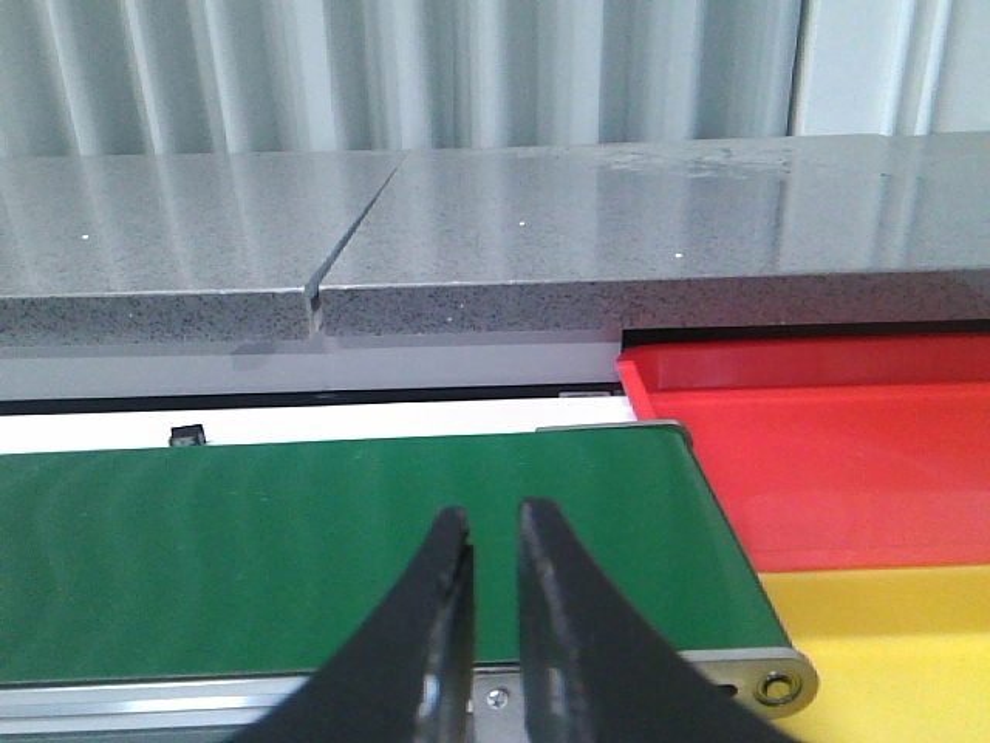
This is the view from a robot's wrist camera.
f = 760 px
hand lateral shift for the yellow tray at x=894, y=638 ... Right: 174mm
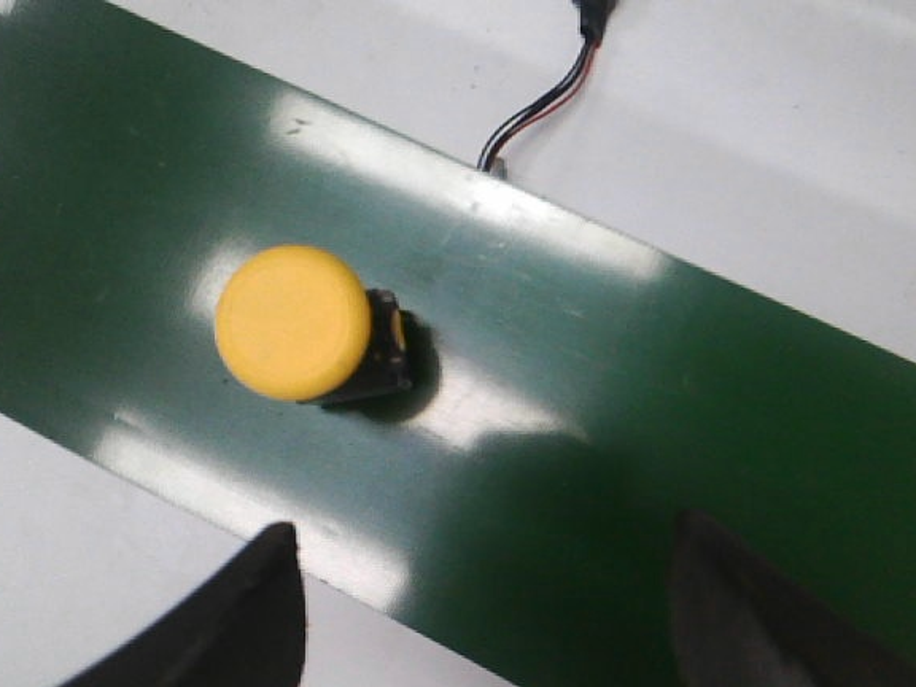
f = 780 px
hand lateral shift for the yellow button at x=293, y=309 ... Left: 46mm
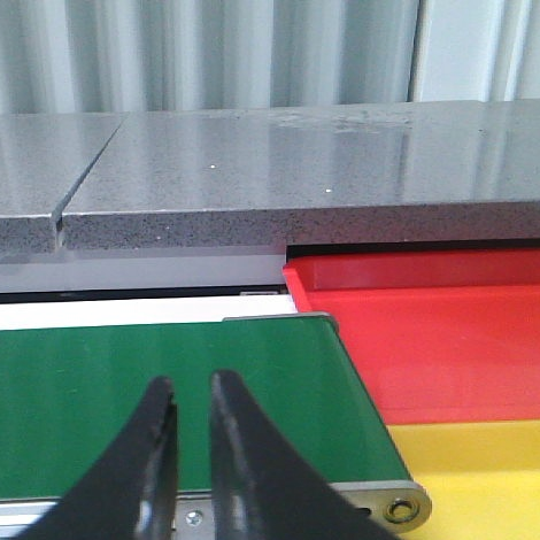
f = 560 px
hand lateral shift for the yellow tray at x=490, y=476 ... Right: 173mm
